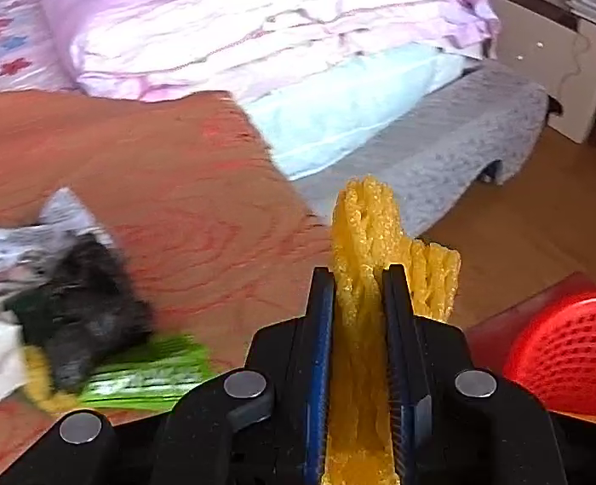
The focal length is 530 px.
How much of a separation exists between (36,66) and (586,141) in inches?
60.33

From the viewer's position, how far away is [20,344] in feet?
0.65

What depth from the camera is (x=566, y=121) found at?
148.5 cm

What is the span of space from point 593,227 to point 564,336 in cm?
101.7

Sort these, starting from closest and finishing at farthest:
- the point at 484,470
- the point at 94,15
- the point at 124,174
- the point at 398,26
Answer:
1. the point at 484,470
2. the point at 124,174
3. the point at 94,15
4. the point at 398,26

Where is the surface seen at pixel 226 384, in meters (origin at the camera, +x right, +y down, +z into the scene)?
(-0.011, 0.022, 0.078)

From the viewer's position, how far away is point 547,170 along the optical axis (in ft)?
4.43

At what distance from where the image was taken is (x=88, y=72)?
0.62 meters

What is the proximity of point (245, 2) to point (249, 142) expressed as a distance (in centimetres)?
41.9

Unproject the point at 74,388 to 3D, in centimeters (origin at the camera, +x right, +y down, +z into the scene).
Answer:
(-9.2, 6.2, 19.8)

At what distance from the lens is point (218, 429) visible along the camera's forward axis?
2.72 inches

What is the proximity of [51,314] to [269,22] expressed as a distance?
2.091 ft

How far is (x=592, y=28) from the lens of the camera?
125.8 centimetres

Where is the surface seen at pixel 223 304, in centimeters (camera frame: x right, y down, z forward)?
(-3.9, 3.3, 27.1)

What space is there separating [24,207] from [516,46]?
1.61 metres

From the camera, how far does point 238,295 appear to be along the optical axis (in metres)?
0.28

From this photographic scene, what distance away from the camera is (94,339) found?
8.07 inches

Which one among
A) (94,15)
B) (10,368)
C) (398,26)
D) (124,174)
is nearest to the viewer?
(10,368)

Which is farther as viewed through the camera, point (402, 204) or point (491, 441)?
point (402, 204)

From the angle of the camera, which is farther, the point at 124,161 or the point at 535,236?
the point at 535,236

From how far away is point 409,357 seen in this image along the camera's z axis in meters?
0.08

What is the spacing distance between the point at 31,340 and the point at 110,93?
517mm

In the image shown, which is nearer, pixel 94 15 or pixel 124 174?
pixel 124 174
